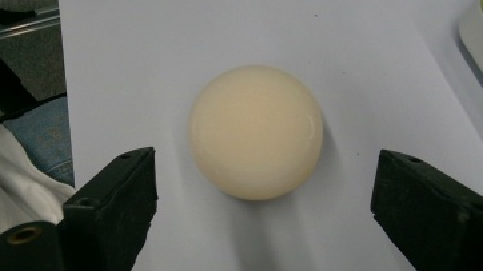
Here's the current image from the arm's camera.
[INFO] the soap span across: 0.062 m
